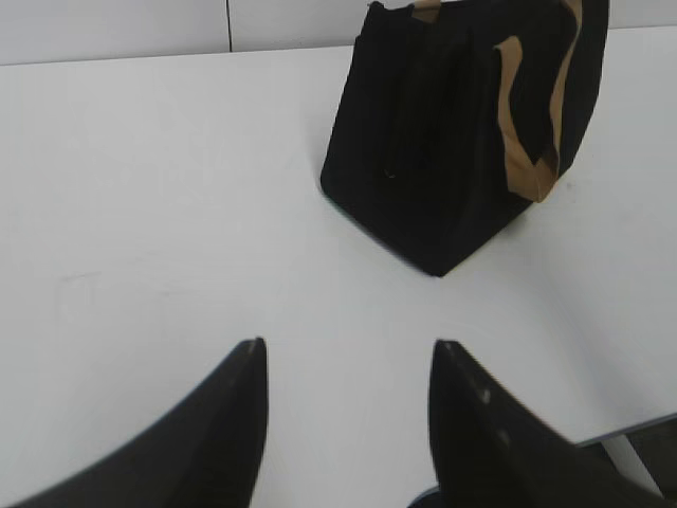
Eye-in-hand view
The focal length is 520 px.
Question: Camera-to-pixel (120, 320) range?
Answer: The depth is 38.2 centimetres.

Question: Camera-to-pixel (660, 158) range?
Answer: The depth is 53.7 centimetres.

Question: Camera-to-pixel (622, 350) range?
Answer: The depth is 38.2 centimetres.

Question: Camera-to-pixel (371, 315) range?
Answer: The depth is 39.4 centimetres.

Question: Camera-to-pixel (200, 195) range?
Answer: The depth is 47.7 centimetres.

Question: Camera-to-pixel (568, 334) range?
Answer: The depth is 39.0 centimetres.

